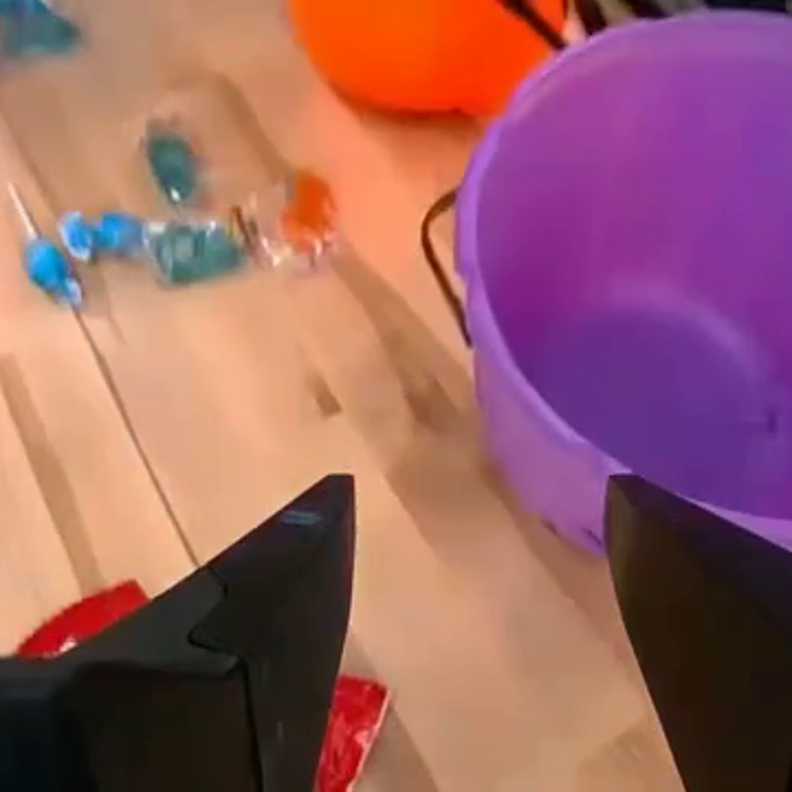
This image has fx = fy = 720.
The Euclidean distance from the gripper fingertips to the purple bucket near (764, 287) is 25 centimetres.
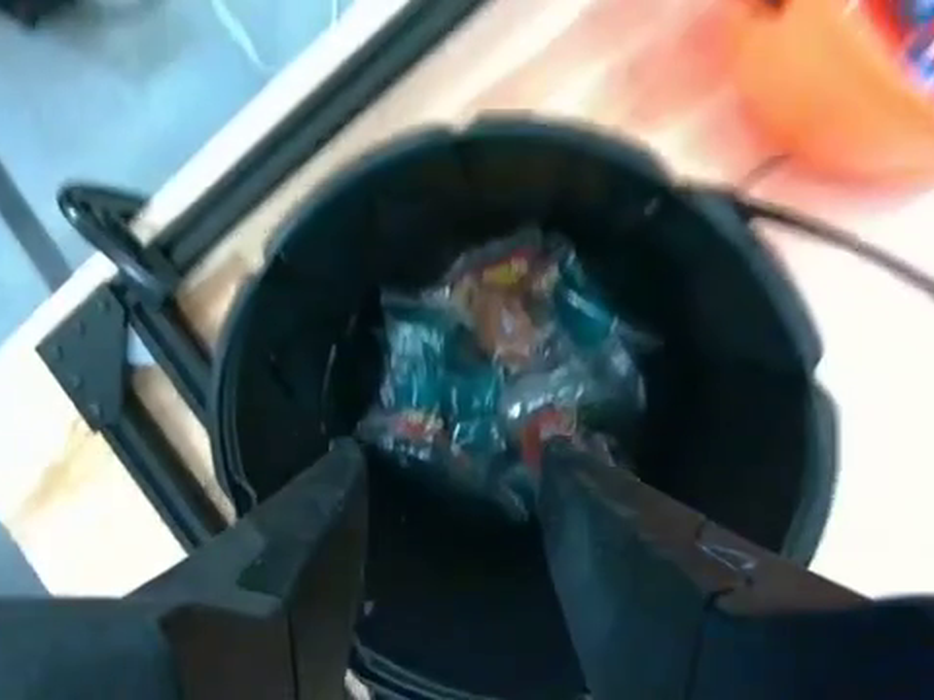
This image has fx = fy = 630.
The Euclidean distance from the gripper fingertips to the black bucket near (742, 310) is 12 centimetres.
